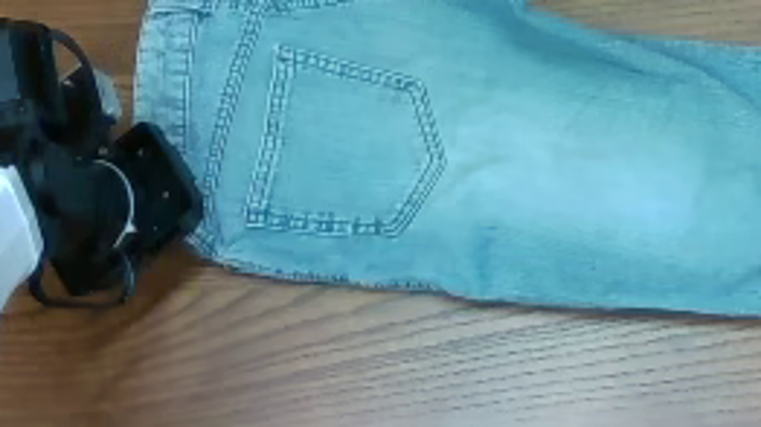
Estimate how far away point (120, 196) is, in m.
0.777
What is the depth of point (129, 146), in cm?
81.4
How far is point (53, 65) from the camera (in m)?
0.748
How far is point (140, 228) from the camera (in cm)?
80.0
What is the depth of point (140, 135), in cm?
81.3
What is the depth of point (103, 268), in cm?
80.9
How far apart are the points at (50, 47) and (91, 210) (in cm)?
9.5
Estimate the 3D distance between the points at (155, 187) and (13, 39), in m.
0.134
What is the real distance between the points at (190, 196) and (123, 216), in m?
0.041
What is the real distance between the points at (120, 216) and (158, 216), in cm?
3.1
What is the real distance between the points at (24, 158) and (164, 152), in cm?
17.5
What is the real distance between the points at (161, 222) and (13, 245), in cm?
20.1
